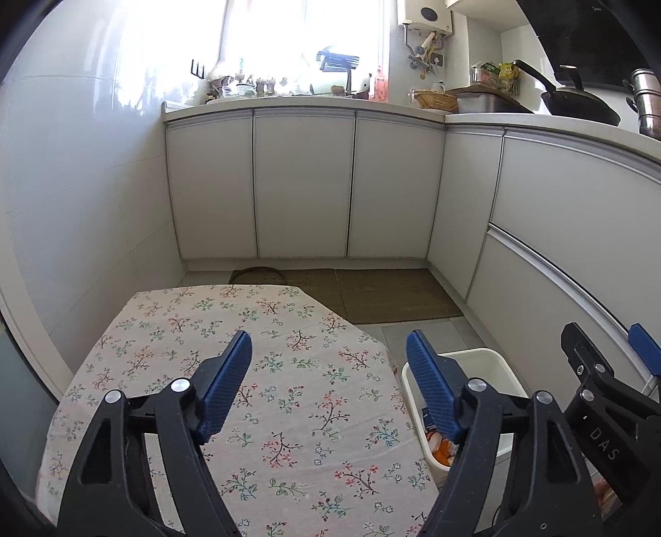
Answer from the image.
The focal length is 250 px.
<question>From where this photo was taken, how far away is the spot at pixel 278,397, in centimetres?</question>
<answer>34.5</answer>
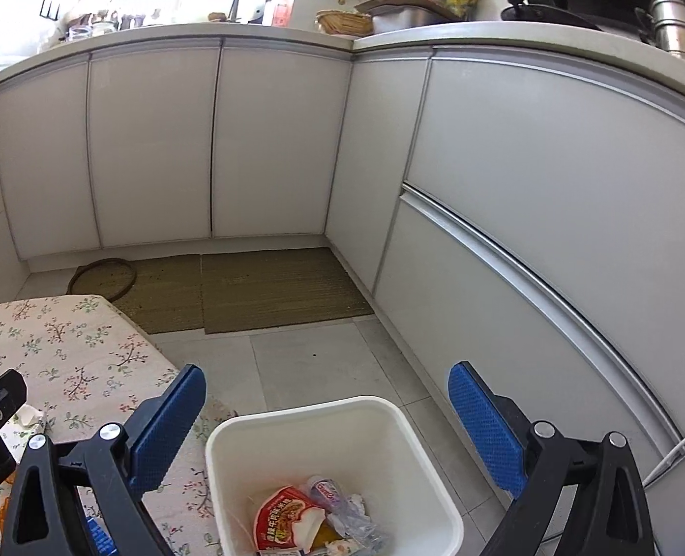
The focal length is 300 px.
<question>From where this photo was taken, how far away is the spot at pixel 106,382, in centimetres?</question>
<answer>27.0</answer>
